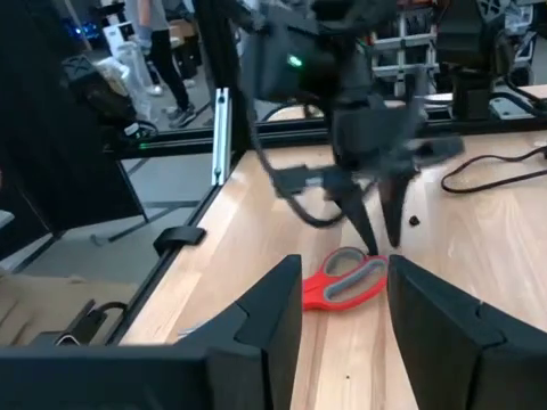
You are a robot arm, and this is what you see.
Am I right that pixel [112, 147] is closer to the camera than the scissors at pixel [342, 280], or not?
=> No
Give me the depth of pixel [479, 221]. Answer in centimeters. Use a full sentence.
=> Seen from the camera, pixel [479, 221] lies at a depth of 36.1 cm.
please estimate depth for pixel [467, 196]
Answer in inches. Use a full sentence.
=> Pixel [467, 196] has a depth from the camera of 15.6 in.
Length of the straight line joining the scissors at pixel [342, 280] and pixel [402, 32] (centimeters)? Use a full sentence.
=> From the scissors at pixel [342, 280] to pixel [402, 32] it is 198.5 cm.
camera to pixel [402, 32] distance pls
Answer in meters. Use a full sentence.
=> In camera coordinates, pixel [402, 32] has a depth of 1.924 m.
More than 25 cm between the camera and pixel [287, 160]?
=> Yes
